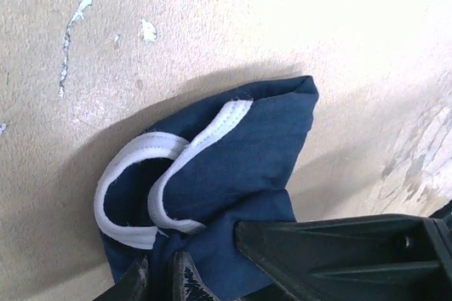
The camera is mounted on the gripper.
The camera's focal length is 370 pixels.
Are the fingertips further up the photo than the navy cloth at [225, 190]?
no

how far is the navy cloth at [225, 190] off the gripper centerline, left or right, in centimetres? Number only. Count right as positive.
+2.4

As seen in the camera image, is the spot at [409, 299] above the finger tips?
no

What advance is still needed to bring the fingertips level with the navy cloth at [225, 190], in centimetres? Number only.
2.7

